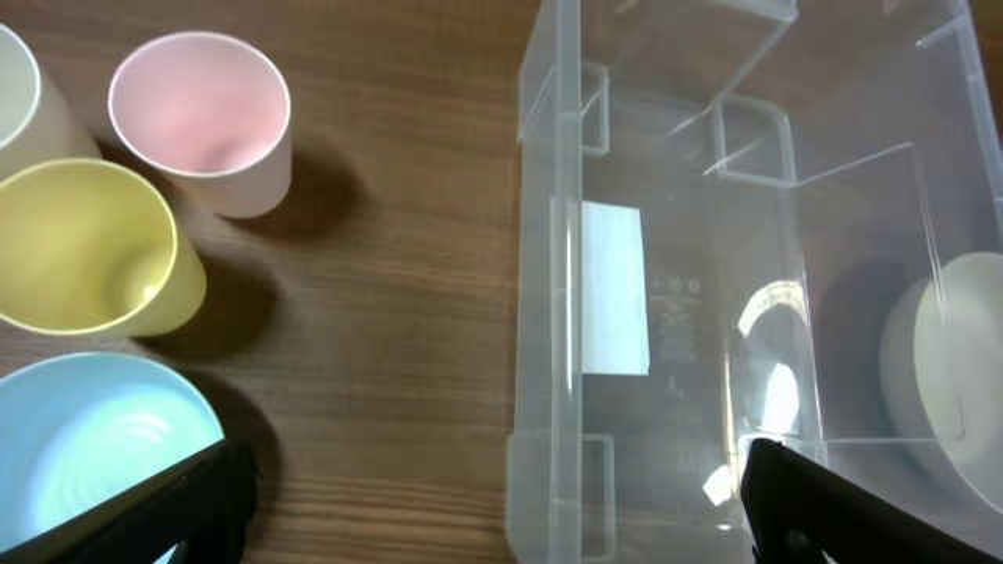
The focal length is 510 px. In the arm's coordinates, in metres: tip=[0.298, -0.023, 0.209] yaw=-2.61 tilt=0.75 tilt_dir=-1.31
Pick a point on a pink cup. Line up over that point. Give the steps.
Pink cup: at (199, 116)
Spot straight below the gripper: (410, 432)
Offset right in the image ≈ -0.130 m
Offset up in the image ≈ 0.171 m
Image right, in the arm's axes = (cos(yaw), sin(yaw)) = (cos(-2.61), sin(-2.61)) = (-0.862, -0.507)
Image up, in the arm's axes = (-sin(yaw), cos(yaw)) = (0.507, -0.862)
Move = offset right × image right + offset up × image up = -0.130 × (-0.862, -0.507) + 0.171 × (0.507, -0.862) = (0.199, -0.081) m
New position = tip + move = (0.298, -0.023) + (0.199, -0.081) = (0.497, -0.104) m
Length of the move = √(0.199² + (-0.081)²) = 0.215 m
Lined up to begin with (within 0.02 m)? 0.215 ≥ 0.02, so no
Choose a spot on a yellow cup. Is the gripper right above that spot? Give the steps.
Yellow cup: at (79, 249)
Spot straight below the gripper: (410, 432)
Offset right in the image ≈ -0.174 m
Offset up in the image ≈ 0.089 m
Image right, in the arm's axes = (cos(yaw), sin(yaw)) = (cos(-2.61), sin(-2.61)) = (-0.862, -0.507)
Image up, in the arm's axes = (-sin(yaw), cos(yaw)) = (0.507, -0.862)
Move = offset right × image right + offset up × image up = -0.174 × (-0.862, -0.507) + 0.089 × (0.507, -0.862) = (0.195, 0.011) m
New position = tip + move = (0.298, -0.023) + (0.195, 0.011) = (0.493, -0.012) m
Length of the move = √(0.195² + 0.011²) = 0.195 m
Lined up (within 0.02 m)? 0.195 ≥ 0.02, so no
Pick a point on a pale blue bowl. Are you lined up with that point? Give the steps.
Pale blue bowl: at (94, 447)
Spot straight below the gripper: (410, 432)
Offset right in the image ≈ -0.163 m
Offset up in the image ≈ -0.009 m
Image right, in the arm's axes = (cos(yaw), sin(yaw)) = (cos(-2.61), sin(-2.61)) = (-0.862, -0.507)
Image up, in the arm's axes = (-sin(yaw), cos(yaw)) = (0.507, -0.862)
Move = offset right × image right + offset up × image up = -0.163 × (-0.862, -0.507) + (-0.009) × (0.507, -0.862) = (0.136, 0.090) m
New position = tip + move = (0.298, -0.023) + (0.136, 0.090) = (0.434, 0.067) m
Length of the move = √(0.136² + 0.090²) = 0.163 m
Lined up (within 0.02 m)? 0.163 ≥ 0.02, so no
